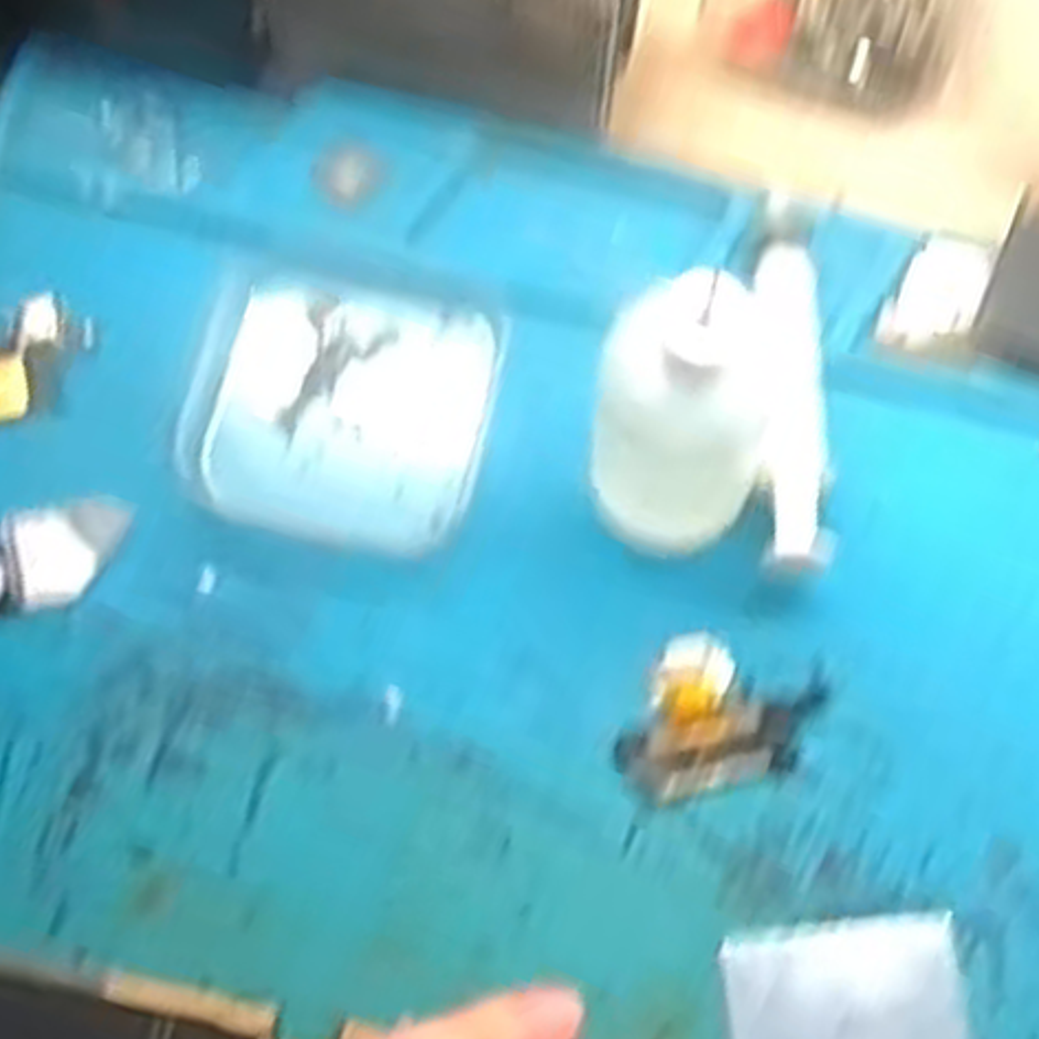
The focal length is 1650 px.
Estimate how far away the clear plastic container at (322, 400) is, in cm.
35.7
